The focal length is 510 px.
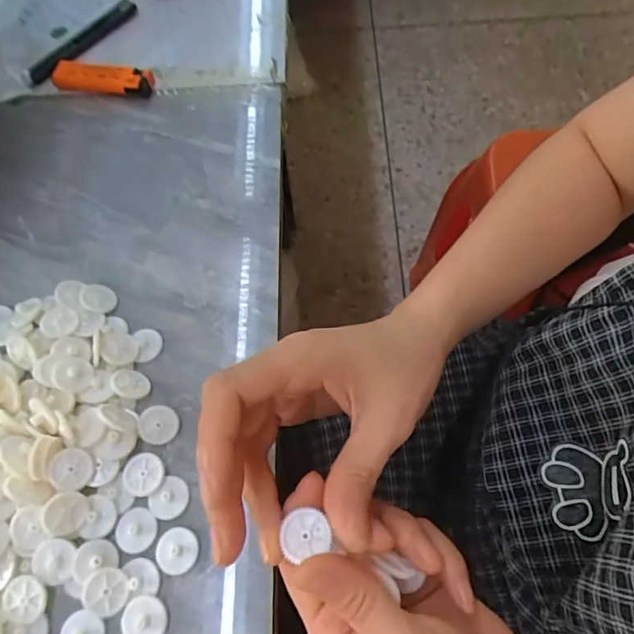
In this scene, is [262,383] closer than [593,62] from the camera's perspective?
Yes

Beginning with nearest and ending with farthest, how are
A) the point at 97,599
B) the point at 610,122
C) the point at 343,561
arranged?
the point at 343,561, the point at 97,599, the point at 610,122

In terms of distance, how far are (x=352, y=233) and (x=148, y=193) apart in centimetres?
95.8

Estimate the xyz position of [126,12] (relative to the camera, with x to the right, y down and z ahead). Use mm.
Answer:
(-174, -278, 457)

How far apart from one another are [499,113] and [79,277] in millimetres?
1442

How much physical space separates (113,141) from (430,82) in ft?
4.63

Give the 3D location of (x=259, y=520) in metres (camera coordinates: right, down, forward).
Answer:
(-0.024, 0.086, 0.214)

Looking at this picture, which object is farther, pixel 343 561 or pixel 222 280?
pixel 222 280

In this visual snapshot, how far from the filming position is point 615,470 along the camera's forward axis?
0.24 m

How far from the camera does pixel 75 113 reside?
1.358 feet

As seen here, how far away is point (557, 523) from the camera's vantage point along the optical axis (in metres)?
0.27

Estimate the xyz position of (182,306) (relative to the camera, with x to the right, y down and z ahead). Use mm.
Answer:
(-87, -7, 325)

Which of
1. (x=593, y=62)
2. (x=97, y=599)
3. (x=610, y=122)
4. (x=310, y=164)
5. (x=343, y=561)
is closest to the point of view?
(x=343, y=561)

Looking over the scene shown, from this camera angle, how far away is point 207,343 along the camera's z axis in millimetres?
311

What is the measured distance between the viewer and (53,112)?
413 mm

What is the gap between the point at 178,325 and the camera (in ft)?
1.04

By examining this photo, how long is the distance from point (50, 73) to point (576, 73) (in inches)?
63.39

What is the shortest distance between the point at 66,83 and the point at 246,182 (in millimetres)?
194

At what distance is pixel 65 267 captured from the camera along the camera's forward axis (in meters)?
0.34

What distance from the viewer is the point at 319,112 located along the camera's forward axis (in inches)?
59.25

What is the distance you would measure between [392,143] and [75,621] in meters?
1.43

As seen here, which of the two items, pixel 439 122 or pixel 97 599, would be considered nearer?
pixel 97 599

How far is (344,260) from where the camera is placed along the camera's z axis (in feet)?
4.09
